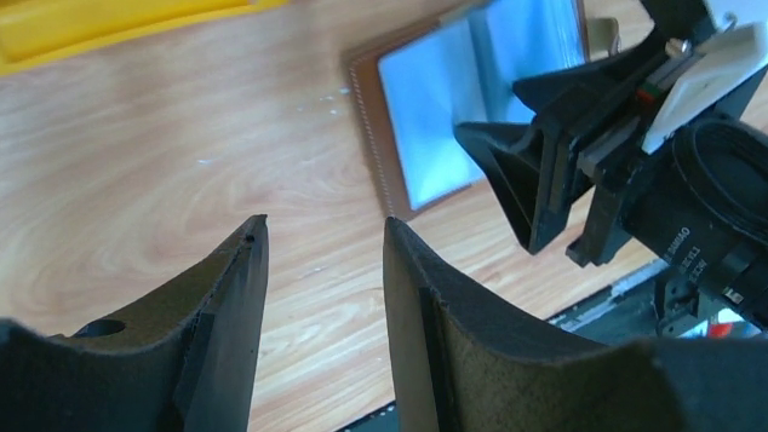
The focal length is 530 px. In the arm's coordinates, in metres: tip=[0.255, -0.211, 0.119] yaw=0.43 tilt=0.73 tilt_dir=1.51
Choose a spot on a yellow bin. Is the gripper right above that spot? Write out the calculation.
Yellow bin: at (4, 17)
Going straight down, the gripper lands at: (232, 144)
Offset right in the picture ≈ -0.081 m
Offset up in the picture ≈ 0.057 m
Picture right, in the arm's axes = (cos(yaw), sin(yaw)) = (cos(0.43), sin(0.43)) = (0.909, 0.417)
Picture up, in the arm's axes = (-sin(yaw), cos(yaw)) = (-0.417, 0.909)
Move = offset right · picture right + offset up · picture up = -0.081 · (0.909, 0.417) + 0.057 · (-0.417, 0.909) = (-0.097, 0.018) m
New position = tip + move = (0.255, -0.211) + (-0.097, 0.018) = (0.158, -0.193) m
Distance to move = √((-0.097)² + 0.018²) = 0.099 m
Lined up (within 0.02 m)? 0.099 ≥ 0.02, so no
